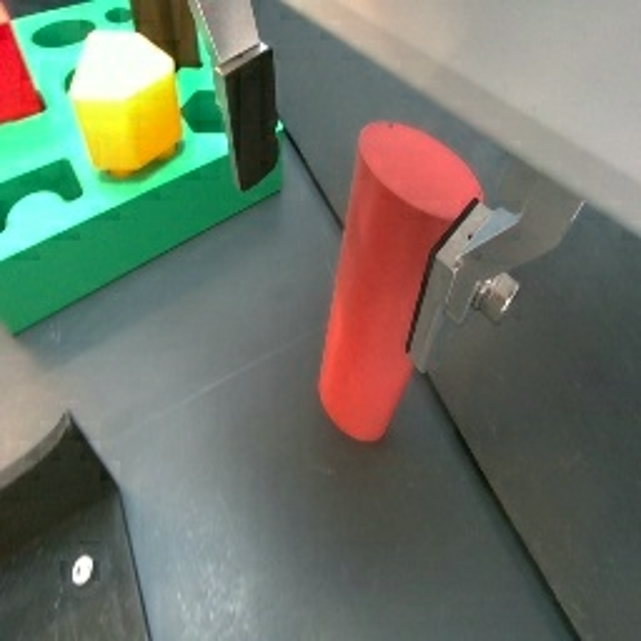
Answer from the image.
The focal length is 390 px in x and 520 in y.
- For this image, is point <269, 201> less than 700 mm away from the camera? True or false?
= True
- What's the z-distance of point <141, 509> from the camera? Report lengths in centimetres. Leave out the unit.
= 22.8
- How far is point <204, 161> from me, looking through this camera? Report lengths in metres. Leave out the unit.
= 0.295
